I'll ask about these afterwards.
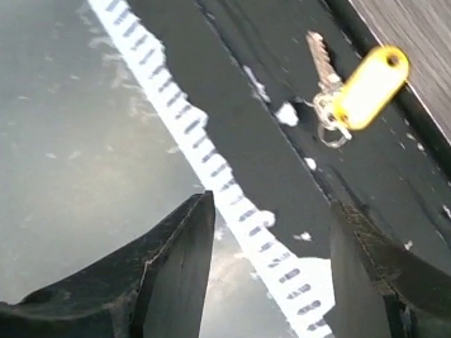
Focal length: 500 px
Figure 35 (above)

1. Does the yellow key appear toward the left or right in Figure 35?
Right
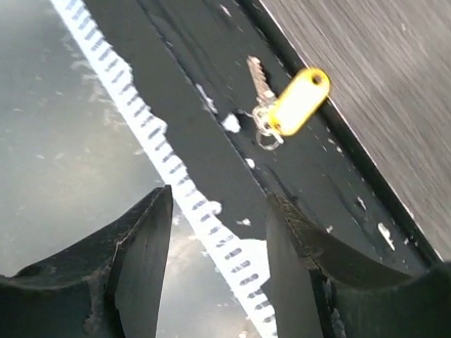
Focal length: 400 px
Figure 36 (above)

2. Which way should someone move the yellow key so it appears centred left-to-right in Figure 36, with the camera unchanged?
Left
